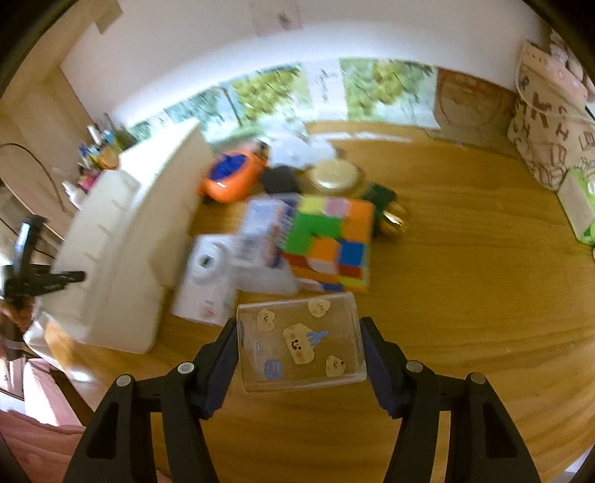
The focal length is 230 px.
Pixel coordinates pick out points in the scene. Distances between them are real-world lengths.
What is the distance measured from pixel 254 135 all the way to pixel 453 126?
1.129 feet

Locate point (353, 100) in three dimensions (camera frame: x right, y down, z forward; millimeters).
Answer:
(90, -276, 314)

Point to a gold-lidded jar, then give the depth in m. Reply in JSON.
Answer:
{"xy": [335, 178], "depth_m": 0.235}

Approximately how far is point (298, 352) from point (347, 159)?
0.249 m

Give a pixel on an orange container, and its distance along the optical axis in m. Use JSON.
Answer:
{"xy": [231, 178], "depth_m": 0.245}

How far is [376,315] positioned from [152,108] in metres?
0.577

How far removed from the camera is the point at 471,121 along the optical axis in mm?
267

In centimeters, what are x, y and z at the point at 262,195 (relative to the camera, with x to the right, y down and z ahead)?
(-4.6, -7.9, 26.4)

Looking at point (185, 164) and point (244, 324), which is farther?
point (185, 164)

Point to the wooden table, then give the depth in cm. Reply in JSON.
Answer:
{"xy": [465, 297], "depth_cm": 16.0}

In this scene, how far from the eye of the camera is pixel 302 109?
0.350 metres

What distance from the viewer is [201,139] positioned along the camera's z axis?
25.9cm

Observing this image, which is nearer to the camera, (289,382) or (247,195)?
(289,382)

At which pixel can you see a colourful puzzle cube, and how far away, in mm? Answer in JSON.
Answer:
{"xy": [331, 242], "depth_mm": 152}

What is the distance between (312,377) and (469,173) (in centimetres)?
30.0

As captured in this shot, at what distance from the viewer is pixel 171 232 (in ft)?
0.743

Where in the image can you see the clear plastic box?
(301, 342)

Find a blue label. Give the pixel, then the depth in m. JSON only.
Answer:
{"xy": [264, 227], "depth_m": 0.196}

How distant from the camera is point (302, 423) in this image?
14.3 centimetres

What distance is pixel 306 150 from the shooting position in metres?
0.250

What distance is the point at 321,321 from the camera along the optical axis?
105mm

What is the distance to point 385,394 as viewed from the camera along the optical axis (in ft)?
0.223

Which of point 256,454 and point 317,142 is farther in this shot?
point 317,142
